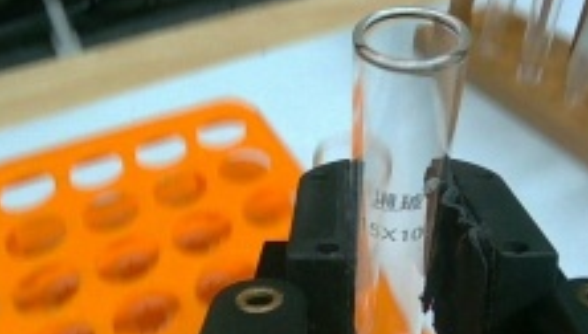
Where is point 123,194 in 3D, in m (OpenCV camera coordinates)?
(-0.055, 0.009, 0.192)

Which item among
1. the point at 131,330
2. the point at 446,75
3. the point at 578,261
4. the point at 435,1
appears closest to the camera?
the point at 446,75

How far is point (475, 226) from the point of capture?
75mm

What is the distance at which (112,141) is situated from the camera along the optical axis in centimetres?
21.3

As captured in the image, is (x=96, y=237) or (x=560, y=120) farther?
(x=560, y=120)

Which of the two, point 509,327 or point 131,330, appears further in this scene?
point 131,330

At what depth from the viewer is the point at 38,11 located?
73.06 inches

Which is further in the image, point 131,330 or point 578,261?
point 578,261

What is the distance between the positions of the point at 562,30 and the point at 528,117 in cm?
11.3

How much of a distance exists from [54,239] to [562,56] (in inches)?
10.53

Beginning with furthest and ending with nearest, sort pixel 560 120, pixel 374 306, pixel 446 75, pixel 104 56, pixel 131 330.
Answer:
pixel 104 56, pixel 560 120, pixel 131 330, pixel 374 306, pixel 446 75

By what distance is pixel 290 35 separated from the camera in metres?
0.412

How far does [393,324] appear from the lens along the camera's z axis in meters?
0.091

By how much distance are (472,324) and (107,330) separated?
0.108 m

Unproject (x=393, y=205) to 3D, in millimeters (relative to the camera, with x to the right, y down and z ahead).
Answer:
(13, 5, 75)

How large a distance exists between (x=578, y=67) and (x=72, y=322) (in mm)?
236

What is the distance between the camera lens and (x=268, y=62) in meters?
0.346

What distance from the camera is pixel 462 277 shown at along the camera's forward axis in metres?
0.077

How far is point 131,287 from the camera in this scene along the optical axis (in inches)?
6.37

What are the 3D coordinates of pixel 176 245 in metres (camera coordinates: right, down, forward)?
(-0.034, 0.023, 0.173)

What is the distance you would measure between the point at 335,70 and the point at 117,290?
209 mm

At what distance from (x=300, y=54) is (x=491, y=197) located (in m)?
0.282

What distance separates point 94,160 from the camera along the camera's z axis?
20.9 cm
